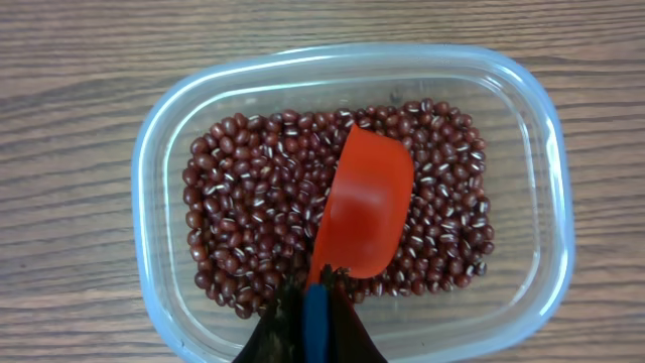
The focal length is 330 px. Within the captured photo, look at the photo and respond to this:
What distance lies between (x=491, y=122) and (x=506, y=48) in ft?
0.153

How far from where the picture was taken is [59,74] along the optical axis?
18.3 centimetres

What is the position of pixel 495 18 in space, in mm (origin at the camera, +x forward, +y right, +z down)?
(197, 107, -98)

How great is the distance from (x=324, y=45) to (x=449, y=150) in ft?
0.313

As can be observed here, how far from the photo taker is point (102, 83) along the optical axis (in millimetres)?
184

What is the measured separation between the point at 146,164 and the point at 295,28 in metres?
0.123

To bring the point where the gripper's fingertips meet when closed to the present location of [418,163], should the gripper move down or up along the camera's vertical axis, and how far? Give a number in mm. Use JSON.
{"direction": "up", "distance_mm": 43}

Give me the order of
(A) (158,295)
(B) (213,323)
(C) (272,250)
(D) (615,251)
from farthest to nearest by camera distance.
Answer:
(D) (615,251), (B) (213,323), (C) (272,250), (A) (158,295)

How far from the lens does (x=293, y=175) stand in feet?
0.498

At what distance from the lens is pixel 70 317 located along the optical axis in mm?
180

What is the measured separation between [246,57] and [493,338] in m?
0.181

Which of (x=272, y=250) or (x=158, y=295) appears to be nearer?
(x=158, y=295)

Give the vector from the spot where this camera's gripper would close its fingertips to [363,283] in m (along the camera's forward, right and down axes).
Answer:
(0.059, 0.021, 0.014)

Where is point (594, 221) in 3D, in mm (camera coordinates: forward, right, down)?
(197, 167, 25)

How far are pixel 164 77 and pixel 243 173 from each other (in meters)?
0.087

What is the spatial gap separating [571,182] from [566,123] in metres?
0.036

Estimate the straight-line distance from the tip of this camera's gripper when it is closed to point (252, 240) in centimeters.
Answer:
6.1

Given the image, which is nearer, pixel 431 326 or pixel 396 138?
pixel 396 138

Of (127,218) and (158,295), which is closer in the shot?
(158,295)

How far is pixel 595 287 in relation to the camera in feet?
0.644

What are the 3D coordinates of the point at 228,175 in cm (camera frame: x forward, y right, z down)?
(14.5, -4.1, -0.2)

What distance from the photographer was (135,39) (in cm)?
18.6

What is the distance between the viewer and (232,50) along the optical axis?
0.188m

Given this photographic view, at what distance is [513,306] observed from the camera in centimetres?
19.3

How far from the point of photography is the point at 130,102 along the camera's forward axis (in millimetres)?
185

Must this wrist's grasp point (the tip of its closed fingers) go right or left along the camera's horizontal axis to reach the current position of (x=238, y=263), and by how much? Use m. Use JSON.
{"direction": "left", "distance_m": 0.036}

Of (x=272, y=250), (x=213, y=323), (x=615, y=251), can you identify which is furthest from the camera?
(x=615, y=251)
